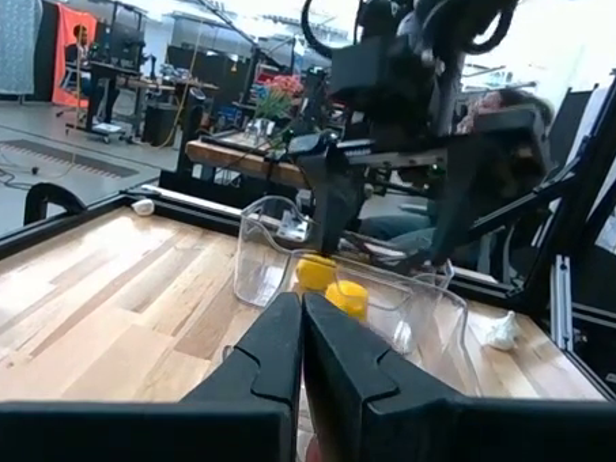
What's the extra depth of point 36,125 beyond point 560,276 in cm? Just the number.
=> 420.0
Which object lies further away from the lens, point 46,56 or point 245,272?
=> point 46,56
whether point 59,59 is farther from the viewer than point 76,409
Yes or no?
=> Yes.
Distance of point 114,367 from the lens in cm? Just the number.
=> 35.9
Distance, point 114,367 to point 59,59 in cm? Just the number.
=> 535.2
